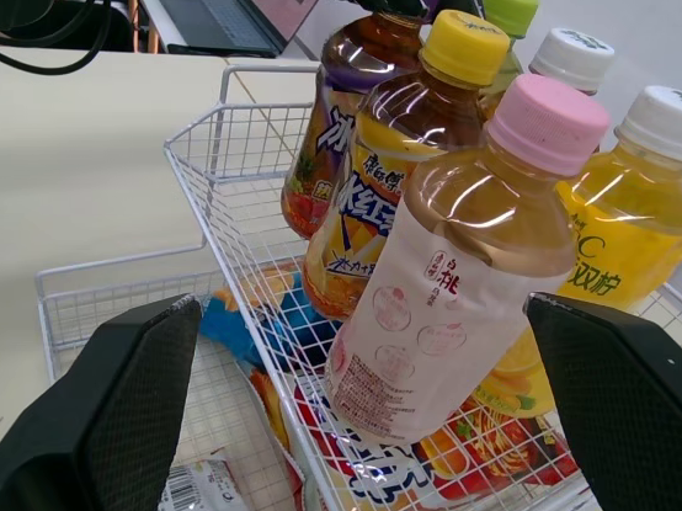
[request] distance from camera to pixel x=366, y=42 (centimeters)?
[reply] It's roughly 25.4cm from the lens.
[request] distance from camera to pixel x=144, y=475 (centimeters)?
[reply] It's roughly 7.1cm from the lens.
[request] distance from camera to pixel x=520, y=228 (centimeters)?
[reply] It's roughly 15.8cm from the lens.
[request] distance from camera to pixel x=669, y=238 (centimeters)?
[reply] It's roughly 18.4cm from the lens.
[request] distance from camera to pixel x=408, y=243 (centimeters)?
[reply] It's roughly 16.8cm from the lens.
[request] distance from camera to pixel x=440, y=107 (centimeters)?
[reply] It's roughly 20.6cm from the lens.
